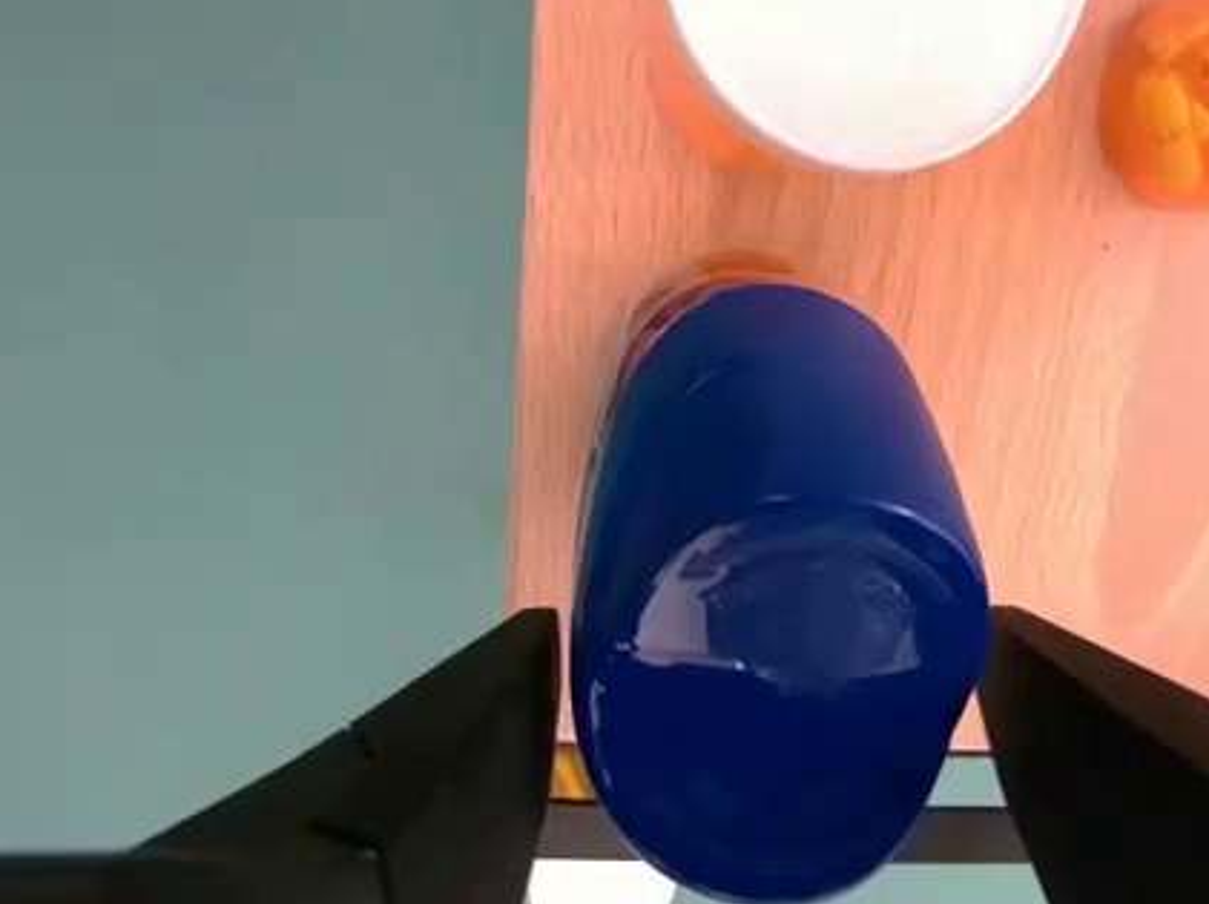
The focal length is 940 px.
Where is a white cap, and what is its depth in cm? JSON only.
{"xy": [871, 78], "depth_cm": 9.7}
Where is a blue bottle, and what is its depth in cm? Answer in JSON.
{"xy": [782, 601], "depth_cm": 9.0}
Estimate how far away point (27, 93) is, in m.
0.27
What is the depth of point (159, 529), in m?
0.31
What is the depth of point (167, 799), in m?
0.34
